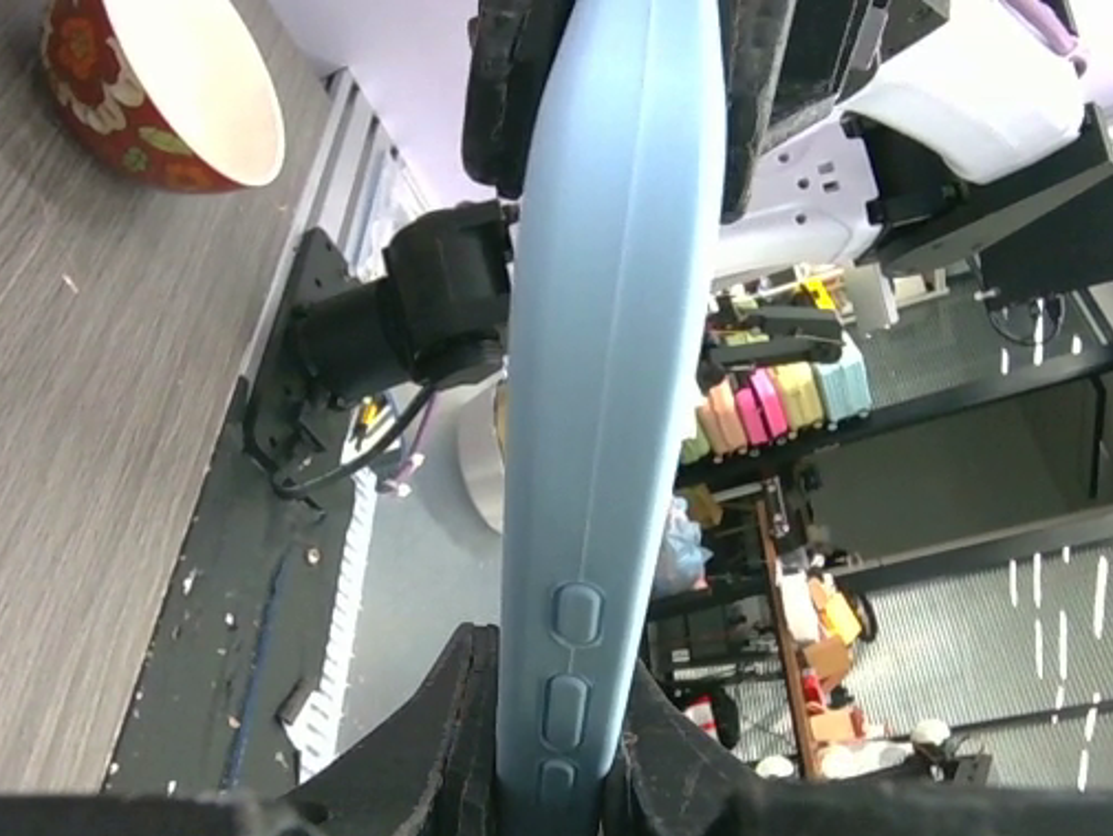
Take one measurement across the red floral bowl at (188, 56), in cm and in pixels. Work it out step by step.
True size ≈ 10.9 cm
Edges: (53, 95), (276, 95)
Apparent size = 276 − 53 = 223 px
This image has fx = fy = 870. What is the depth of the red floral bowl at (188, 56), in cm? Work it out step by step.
Depth = focal length × true size ÷ apparent size = 870 × 10.9 ÷ 223 = 42.5 cm
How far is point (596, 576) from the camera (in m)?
0.073
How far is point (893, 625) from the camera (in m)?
4.341
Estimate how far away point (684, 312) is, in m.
0.060
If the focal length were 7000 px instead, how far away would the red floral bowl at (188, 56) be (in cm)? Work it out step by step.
Depth = focal length × true size ÷ apparent size = 7000 × 10.9 ÷ 223 = 342.2 cm
